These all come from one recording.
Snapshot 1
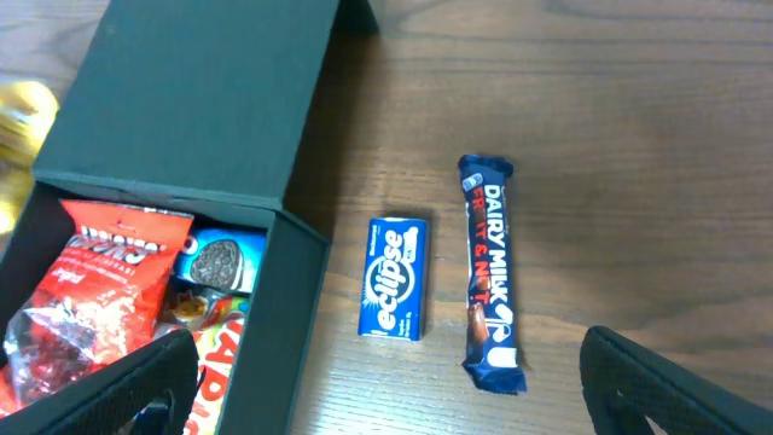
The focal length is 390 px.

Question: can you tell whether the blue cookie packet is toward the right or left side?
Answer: left

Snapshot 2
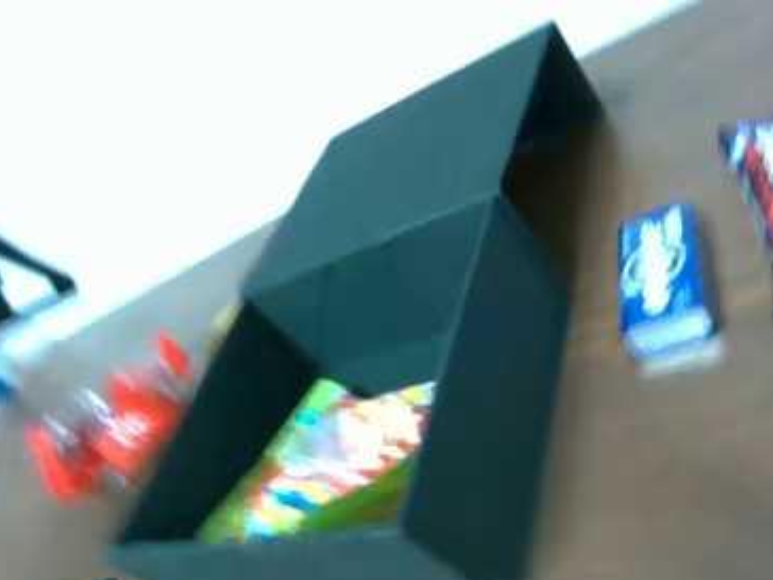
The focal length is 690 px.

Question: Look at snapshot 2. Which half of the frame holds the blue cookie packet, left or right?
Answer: right

